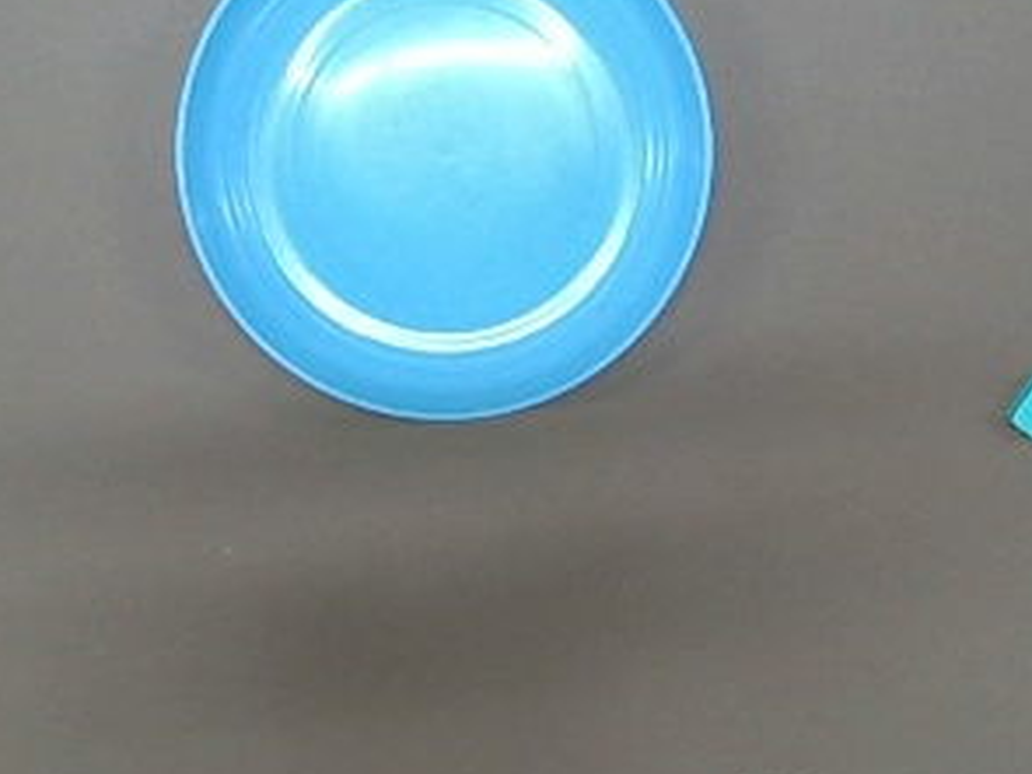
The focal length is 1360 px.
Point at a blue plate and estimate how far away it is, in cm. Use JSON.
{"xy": [446, 131], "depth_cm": 51.5}
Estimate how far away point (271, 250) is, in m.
0.518
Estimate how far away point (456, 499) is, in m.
0.539
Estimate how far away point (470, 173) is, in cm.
51.6
